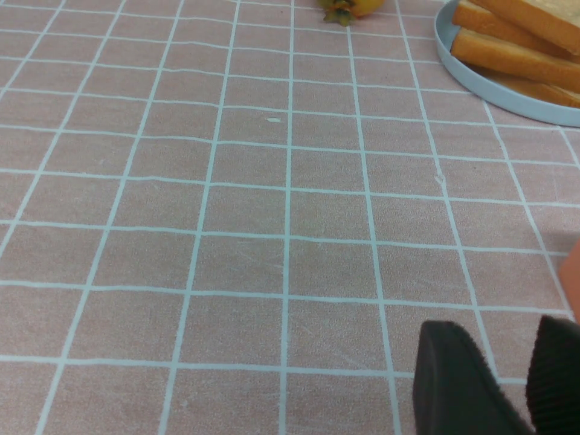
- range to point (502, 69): 399mm
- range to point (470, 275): 287mm
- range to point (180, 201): 306mm
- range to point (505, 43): 392mm
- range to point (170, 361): 236mm
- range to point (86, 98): 368mm
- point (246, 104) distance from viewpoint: 378mm
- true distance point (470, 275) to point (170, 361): 159mm
